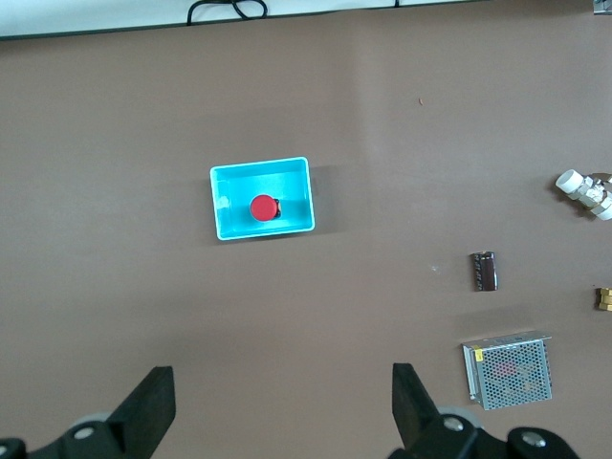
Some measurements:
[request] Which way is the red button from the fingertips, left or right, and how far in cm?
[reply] The lateral shift required before the jaws line up with the red button is 5.5 centimetres left.
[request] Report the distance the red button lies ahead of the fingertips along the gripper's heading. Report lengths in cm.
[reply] The axial distance from the jaws to the red button is 38.3 centimetres.
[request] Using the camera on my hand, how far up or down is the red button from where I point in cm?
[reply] The TCP, moving up or down in the tool frame to center on the red button, needs to go 6.9 centimetres up.
